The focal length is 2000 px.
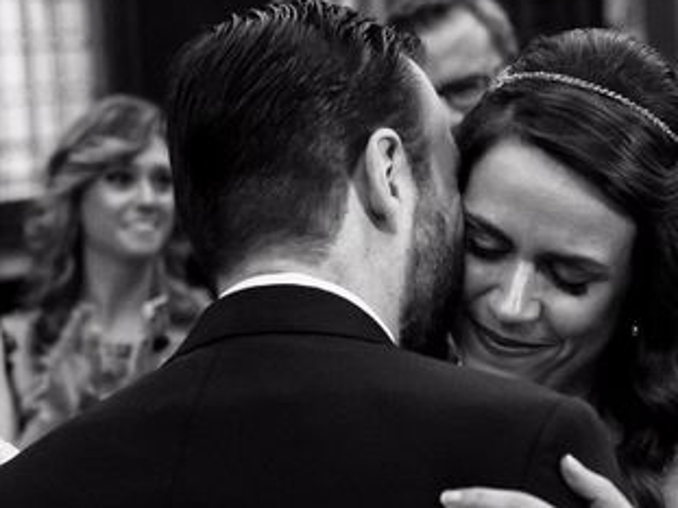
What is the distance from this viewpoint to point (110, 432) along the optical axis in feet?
4.85

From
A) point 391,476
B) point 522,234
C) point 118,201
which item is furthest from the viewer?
point 118,201

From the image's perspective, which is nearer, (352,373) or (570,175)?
(352,373)

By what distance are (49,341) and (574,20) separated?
4611mm

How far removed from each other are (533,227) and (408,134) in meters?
0.53

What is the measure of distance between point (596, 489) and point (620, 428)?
2.59 ft

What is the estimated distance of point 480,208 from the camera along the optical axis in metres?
2.06

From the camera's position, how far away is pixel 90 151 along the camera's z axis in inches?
163

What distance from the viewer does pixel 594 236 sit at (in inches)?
80.8

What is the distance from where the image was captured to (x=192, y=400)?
4.80 feet

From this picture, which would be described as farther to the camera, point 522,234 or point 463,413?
point 522,234

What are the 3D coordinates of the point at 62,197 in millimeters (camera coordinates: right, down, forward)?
(-575, -118, 4152)

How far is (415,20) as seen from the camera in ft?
12.7

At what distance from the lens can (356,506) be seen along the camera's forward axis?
139cm

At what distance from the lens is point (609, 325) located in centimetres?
214

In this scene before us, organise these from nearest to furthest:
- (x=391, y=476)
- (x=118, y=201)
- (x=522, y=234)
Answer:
(x=391, y=476), (x=522, y=234), (x=118, y=201)

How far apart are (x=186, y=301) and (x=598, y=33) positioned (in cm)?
207

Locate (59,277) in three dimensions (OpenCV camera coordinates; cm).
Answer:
(-58, 5, 415)

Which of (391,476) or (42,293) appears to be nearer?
(391,476)

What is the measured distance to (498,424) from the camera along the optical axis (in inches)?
55.0

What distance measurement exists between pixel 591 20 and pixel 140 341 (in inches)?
182

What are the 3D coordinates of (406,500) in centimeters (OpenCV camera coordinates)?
(5, 17, 139)

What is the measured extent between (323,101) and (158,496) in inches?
12.4
